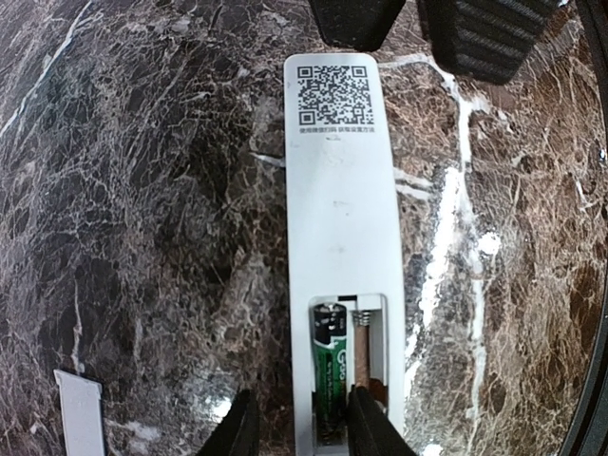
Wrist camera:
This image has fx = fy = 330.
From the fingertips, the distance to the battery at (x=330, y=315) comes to 30 millimetres.
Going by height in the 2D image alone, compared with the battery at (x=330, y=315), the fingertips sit lower.
